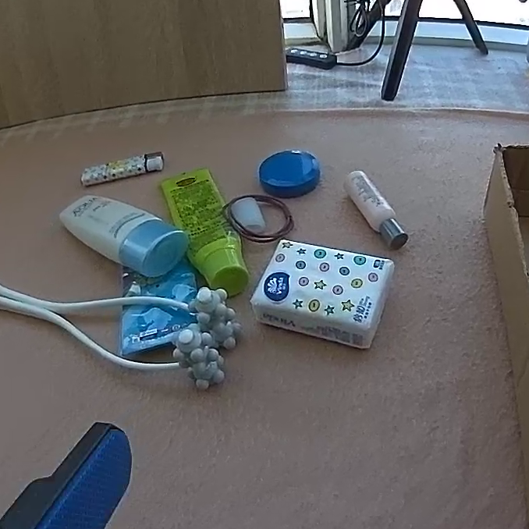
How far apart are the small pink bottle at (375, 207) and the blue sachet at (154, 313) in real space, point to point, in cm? 17.2 cm
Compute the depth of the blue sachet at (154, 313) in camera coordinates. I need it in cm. 30.5 cm
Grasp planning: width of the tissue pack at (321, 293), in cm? 7.7 cm
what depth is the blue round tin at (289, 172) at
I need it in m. 0.381 m
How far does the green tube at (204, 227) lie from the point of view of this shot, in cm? 34.7 cm
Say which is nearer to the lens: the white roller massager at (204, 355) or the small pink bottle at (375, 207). The white roller massager
